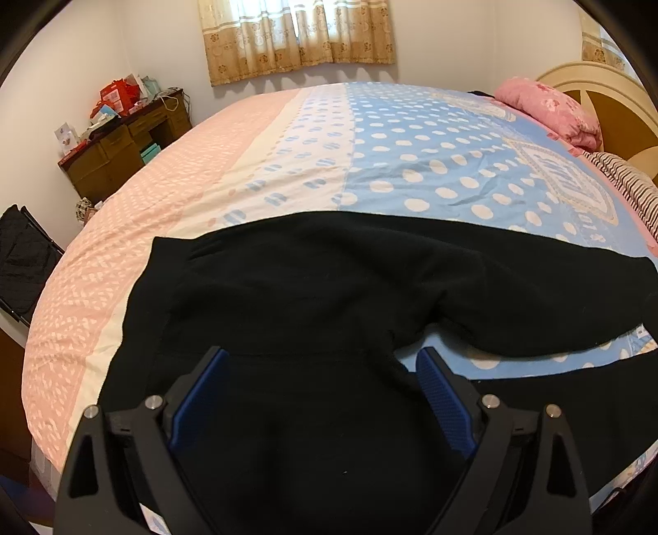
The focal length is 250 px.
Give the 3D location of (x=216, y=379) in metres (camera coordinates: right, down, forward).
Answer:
(-0.044, 0.042, 0.095)

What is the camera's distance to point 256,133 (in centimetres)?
51.4

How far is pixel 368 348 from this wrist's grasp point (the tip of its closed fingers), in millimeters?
47

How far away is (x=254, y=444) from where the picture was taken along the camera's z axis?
0.127 meters

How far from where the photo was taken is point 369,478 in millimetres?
110

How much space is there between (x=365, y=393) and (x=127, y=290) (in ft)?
0.872

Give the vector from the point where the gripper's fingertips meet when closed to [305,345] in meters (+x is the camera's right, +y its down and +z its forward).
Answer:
(-0.010, 0.010, 0.039)

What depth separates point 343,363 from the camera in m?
0.159

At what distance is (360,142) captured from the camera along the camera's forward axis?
403mm

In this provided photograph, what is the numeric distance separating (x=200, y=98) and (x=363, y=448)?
2.571 metres

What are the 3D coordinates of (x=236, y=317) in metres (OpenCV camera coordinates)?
(-0.066, 0.029, 0.188)

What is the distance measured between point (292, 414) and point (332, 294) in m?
0.095

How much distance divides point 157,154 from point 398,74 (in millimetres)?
2030

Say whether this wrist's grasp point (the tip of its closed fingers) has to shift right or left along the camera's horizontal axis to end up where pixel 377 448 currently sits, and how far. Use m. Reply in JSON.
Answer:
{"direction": "right", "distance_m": 0.034}

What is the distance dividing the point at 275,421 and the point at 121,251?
31.6 centimetres

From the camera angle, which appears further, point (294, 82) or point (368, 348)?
point (294, 82)

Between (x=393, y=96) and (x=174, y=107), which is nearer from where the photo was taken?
(x=393, y=96)

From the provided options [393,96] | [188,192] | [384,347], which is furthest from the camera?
[393,96]

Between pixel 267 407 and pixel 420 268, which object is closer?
pixel 267 407

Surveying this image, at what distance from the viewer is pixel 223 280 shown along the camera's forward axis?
213 millimetres

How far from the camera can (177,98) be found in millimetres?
1490

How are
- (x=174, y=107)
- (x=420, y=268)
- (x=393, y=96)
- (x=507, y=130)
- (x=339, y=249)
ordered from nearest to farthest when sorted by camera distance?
(x=420, y=268) < (x=339, y=249) < (x=507, y=130) < (x=393, y=96) < (x=174, y=107)

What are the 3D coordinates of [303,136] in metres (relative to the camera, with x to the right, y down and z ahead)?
(-0.034, -0.292, 0.450)

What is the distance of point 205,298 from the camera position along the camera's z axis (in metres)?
0.199

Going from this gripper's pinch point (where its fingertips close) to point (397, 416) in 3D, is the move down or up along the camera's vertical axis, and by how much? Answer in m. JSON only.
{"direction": "down", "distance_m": 0.047}

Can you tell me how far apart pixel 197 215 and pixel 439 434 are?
1.152ft

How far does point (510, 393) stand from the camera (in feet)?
0.418
